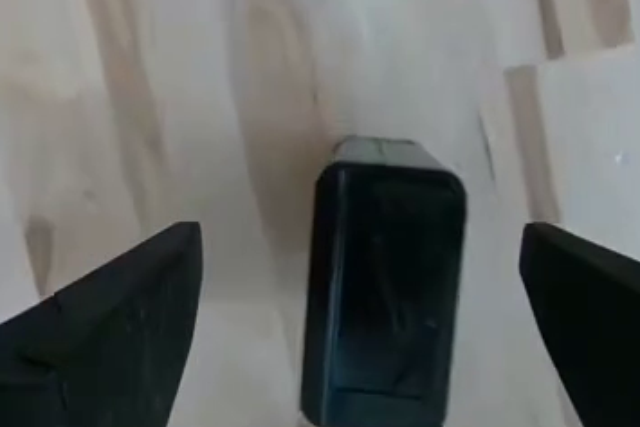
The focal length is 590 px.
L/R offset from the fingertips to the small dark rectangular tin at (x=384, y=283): 0.4 cm right
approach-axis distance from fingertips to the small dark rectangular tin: 0.6 cm
